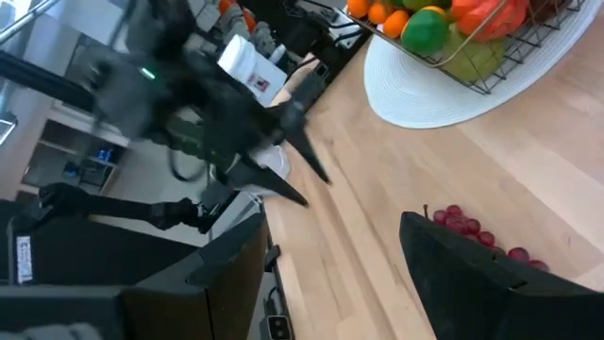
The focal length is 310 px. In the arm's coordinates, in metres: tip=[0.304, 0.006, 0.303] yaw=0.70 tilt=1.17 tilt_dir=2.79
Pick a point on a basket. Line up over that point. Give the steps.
Basket: pixel (544, 24)
Where the gripper would land: (568, 310)
Error right in the image: about 0.102 m (as if seen from straight overhead; perspective puts the point's pixel left of the landing spot)
Error up in the image: about 0.318 m
Image right, in the arm's axes = (cos(yaw), sin(yaw)) = (cos(0.70), sin(0.70)) = (0.765, 0.644)
Image up, in the arm's axes = (-sin(yaw), cos(yaw)) = (-0.644, 0.765)
Move = error right * image right + error up * image up = 0.102 * (0.765, 0.644) + 0.318 * (-0.644, 0.765) = (-0.127, 0.309) m
Goal = tip + move = (0.304, 0.006) + (-0.127, 0.309) = (0.177, 0.315) m
Distance to move = sqrt((-0.127)^2 + 0.309^2) = 0.334 m
Already lined up (within 0.02 m)? 0.334 >= 0.02, so no
